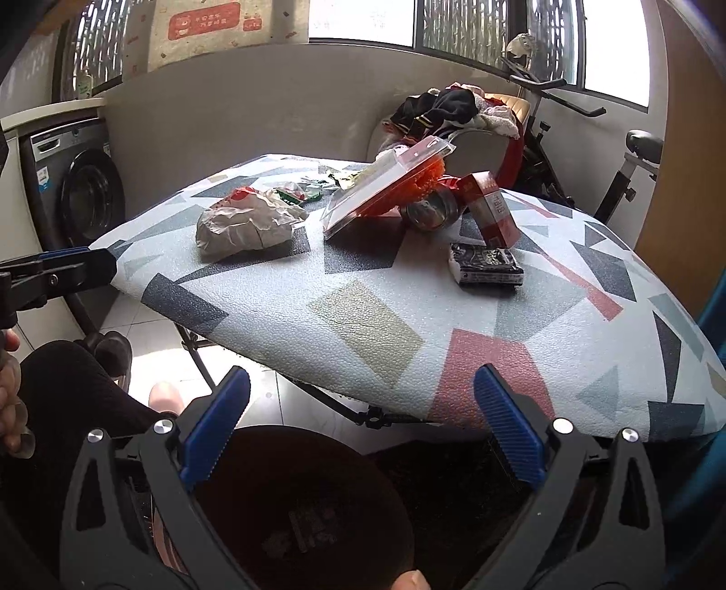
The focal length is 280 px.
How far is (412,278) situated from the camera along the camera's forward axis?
0.777 feet

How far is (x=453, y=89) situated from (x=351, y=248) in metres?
1.069

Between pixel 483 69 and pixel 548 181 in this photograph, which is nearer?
pixel 548 181

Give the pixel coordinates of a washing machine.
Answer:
(77, 191)

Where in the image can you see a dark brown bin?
(300, 508)

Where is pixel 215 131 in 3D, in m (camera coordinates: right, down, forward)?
(-0.691, -0.745, 1.015)

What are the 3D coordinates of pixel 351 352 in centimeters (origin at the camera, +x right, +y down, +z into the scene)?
(-0.7, 3.8, 17.2)

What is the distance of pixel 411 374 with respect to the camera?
15.9 cm

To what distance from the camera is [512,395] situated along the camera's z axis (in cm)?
8.4

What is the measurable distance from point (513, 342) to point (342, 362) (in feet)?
0.395

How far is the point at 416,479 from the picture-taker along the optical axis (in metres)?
0.510

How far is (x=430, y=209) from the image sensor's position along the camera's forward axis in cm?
28.3

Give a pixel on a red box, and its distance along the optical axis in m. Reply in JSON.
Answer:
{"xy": [490, 209], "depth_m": 0.256}

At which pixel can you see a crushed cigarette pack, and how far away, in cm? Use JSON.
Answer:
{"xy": [486, 268], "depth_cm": 22.2}

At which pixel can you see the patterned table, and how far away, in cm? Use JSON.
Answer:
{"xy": [372, 327], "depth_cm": 18.8}

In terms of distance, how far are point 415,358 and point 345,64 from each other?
1380 millimetres

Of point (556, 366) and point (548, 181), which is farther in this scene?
point (548, 181)

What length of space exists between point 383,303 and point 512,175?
104.8cm

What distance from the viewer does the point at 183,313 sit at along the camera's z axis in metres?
0.196

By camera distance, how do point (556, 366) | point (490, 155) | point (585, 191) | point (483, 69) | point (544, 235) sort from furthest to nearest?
1. point (483, 69)
2. point (585, 191)
3. point (490, 155)
4. point (544, 235)
5. point (556, 366)

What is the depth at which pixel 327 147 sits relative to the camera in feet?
4.054

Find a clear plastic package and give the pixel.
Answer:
(386,186)

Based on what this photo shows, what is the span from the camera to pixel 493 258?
236mm
